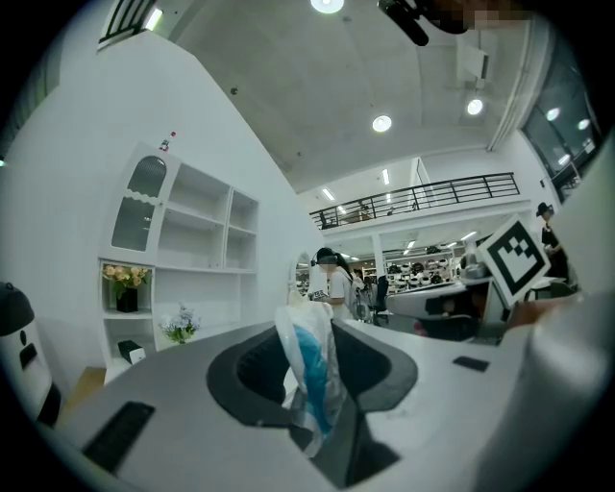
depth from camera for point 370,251 Approximately 5.04 m
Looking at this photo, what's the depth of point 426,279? Approximately 3.24 m
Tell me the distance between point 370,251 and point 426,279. Approximately 2.15 m
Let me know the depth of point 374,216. Approximately 4.34 m
